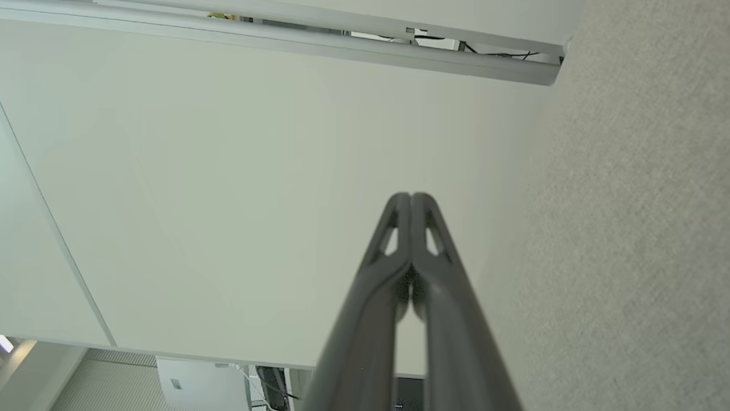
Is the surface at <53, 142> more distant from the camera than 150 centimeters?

nope

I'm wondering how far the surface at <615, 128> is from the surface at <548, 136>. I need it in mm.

approximately 117 millimeters

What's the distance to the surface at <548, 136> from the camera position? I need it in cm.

approximately 34 centimeters

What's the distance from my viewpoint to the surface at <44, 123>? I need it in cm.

approximately 83 centimeters

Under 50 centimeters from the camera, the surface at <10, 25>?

nope

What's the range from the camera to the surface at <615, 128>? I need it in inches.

approximately 9 inches

